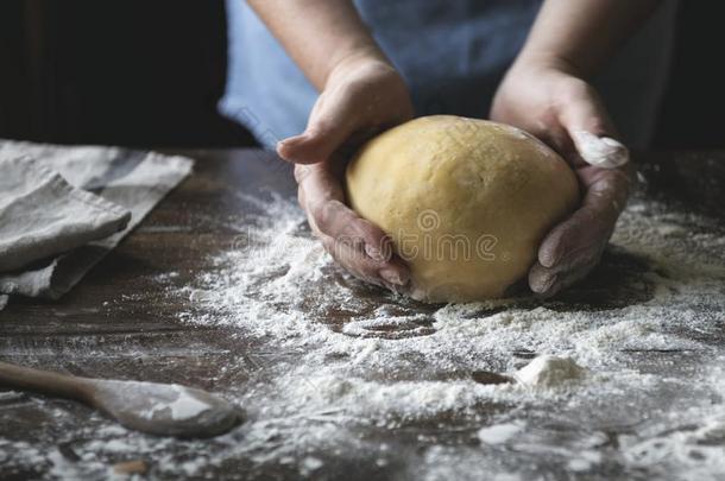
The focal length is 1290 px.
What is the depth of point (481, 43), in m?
1.292
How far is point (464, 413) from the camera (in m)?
0.823
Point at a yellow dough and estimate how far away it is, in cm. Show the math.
Position in the image: (460, 201)
Endpoints: (348, 179), (560, 220)
Span in the image = √((560 - 348)² + (220 - 179)²) = 216 px
True span ≈ 16.0 cm
Depth = focal length · true span / span in the image = 1290 · 16.0 / 216 = 95.6 cm
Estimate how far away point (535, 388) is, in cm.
84.7
